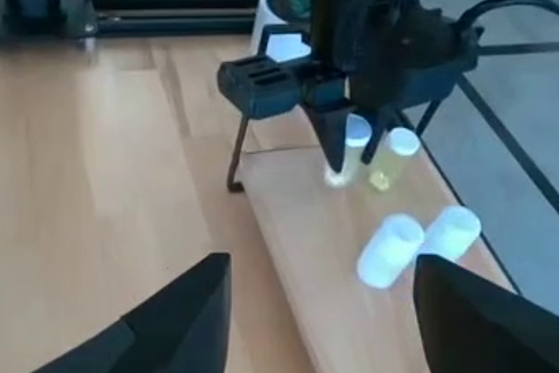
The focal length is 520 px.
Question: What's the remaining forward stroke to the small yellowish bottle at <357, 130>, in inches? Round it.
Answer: 11 in

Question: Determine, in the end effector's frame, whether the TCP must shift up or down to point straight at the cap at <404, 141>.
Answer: Down

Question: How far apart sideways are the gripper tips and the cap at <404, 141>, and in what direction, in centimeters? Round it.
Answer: Right 10 cm

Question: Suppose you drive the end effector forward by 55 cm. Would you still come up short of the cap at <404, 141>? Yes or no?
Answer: No

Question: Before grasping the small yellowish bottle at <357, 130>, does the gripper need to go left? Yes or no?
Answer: No

